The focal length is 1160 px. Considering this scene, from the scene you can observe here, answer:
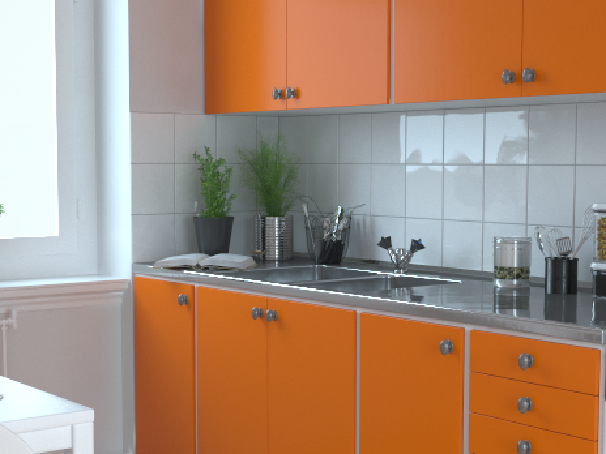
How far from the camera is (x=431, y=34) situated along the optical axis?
341 cm

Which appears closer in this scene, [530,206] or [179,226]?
[530,206]

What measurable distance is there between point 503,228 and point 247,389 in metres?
0.97

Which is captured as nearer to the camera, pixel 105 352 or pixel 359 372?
pixel 359 372

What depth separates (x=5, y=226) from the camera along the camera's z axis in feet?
13.8

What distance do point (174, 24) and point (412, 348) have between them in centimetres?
182

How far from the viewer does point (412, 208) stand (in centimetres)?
403

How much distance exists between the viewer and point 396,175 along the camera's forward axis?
161 inches

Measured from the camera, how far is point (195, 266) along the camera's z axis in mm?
4011

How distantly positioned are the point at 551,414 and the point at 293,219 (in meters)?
1.91

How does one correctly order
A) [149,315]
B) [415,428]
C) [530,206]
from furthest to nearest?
[149,315] > [530,206] > [415,428]

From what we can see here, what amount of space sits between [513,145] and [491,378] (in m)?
1.05

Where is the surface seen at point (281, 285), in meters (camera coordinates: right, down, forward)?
(-0.07, 0.18, 3.52)

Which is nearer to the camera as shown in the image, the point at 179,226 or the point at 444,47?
the point at 444,47

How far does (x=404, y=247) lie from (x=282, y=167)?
0.55 m

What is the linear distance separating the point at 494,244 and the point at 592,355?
893 millimetres

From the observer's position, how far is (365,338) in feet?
10.5

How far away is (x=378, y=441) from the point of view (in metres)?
3.18

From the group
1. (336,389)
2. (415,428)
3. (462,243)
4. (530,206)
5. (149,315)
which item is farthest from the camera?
(149,315)

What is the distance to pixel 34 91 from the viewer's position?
426 centimetres

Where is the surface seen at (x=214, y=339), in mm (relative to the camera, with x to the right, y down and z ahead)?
(-291, 374, 3825)

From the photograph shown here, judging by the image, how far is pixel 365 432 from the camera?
3227 millimetres

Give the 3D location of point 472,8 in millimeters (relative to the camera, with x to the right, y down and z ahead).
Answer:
(477, -616, 3278)
